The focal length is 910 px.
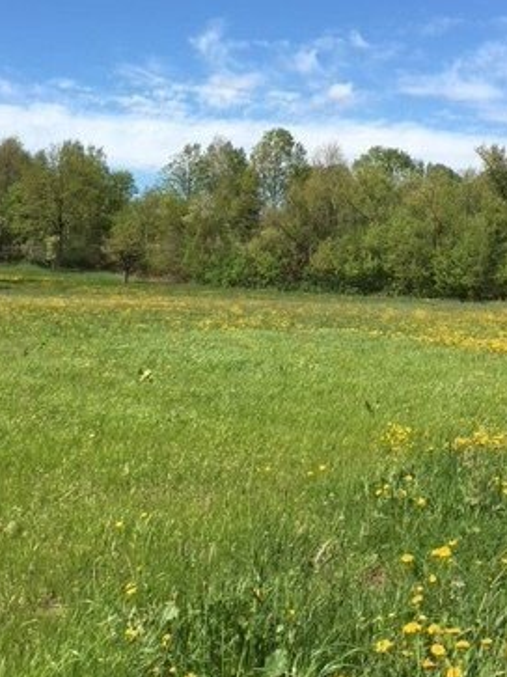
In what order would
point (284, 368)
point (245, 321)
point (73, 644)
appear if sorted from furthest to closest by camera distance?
1. point (245, 321)
2. point (284, 368)
3. point (73, 644)

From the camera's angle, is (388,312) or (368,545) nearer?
(368,545)

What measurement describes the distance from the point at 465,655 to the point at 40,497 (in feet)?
14.8

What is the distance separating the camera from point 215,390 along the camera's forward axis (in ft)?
47.3

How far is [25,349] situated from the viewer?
19.9 metres

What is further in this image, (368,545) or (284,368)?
(284,368)

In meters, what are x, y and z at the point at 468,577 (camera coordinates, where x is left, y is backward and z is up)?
(-1.19, -5.29, -1.31)

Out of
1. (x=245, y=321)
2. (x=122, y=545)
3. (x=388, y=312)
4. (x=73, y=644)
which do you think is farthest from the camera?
(x=388, y=312)

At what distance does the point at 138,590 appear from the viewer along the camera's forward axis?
17.4 ft

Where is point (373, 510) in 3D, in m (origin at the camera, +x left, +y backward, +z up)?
(-0.91, -7.13, -1.29)

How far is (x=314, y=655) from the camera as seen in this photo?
13.6ft

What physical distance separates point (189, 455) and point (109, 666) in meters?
5.32

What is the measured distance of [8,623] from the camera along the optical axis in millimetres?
5031

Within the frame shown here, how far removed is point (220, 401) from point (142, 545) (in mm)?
6953

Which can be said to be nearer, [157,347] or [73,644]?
[73,644]

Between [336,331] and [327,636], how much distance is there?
1072 inches

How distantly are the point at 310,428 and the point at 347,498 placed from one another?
380cm

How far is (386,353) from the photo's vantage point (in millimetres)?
22491

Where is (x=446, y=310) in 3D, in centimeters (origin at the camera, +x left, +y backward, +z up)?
(-1144, -5459, 170)

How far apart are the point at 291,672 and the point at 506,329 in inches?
1341

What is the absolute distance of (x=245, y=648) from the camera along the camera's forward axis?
437 cm

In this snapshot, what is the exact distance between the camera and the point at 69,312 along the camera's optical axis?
37459 mm

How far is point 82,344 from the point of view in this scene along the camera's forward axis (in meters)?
22.0
